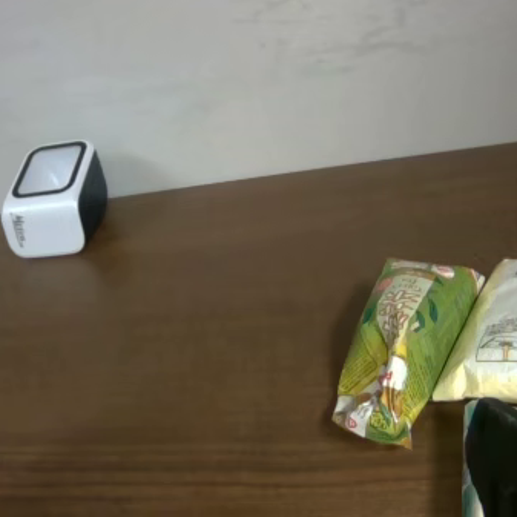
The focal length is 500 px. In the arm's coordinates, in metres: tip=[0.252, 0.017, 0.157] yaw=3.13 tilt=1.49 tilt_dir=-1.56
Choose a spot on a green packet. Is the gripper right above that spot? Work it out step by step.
Green packet: pixel (424, 293)
Going straight down, the gripper lands: below the image
Offset right in the image ≈ 0.099 m
Offset up in the image ≈ 0.180 m
Image right, in the arm's axes = (cos(yaw), sin(yaw)) = (cos(3.13), sin(3.13)) = (-1.000, 0.012)
Image up, in the arm's axes = (-sin(yaw), cos(yaw)) = (-0.012, -1.000)
Move = offset right × image right + offset up × image up = 0.099 × (-1.000, 0.012) + 0.180 × (-0.012, -1.000) = (-0.101, -0.179) m
Target = tip + move = (0.252, 0.017) + (-0.101, -0.179) = (0.151, -0.162) m
Distance to move = √((-0.101)² + (-0.179)²) = 0.206 m
Lined up (within 0.02 m)? 0.206 ≥ 0.02, so no
